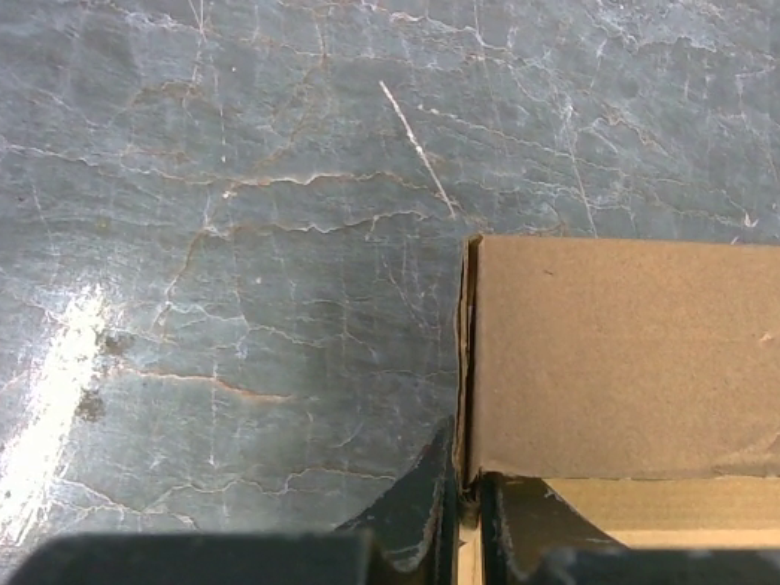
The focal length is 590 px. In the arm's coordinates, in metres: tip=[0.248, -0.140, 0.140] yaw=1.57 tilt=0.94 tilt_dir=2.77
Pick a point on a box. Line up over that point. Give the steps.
Box: pixel (710, 396)
Where the gripper would land: (469, 436)
Error right in the image ≈ 0.018 m
Error up in the image ≈ 0.014 m
Image right, in the arm's axes = (cos(yaw), sin(yaw)) = (cos(1.57), sin(1.57)) = (0.001, 1.000)
Image up, in the arm's axes = (-sin(yaw), cos(yaw)) = (-1.000, 0.001)
Move = error right * image right + error up * image up = 0.018 * (0.001, 1.000) + 0.014 * (-1.000, 0.001) = (-0.014, 0.018) m
New position = tip + move = (0.248, -0.140) + (-0.014, 0.018) = (0.234, -0.122) m
Length of the move = sqrt((-0.014)^2 + 0.018^2) = 0.023 m
Lined up already (within 0.02 m)? 0.023 >= 0.02, so no
